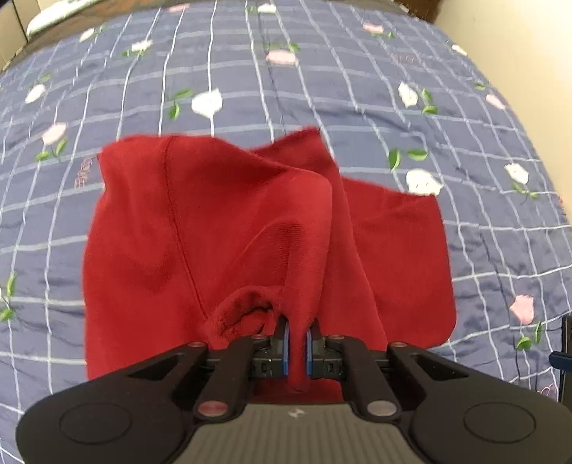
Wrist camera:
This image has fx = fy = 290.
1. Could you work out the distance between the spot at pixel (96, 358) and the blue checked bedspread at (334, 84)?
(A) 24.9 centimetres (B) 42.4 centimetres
(B)
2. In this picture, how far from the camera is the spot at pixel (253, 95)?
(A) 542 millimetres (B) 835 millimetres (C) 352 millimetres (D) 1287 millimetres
(C)
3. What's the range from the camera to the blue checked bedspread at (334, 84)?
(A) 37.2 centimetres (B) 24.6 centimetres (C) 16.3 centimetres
(A)
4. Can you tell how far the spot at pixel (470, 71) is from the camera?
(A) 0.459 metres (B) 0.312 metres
(A)
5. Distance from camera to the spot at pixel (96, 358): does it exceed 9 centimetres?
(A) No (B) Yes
(B)
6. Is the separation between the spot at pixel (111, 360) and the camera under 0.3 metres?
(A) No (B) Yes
(B)
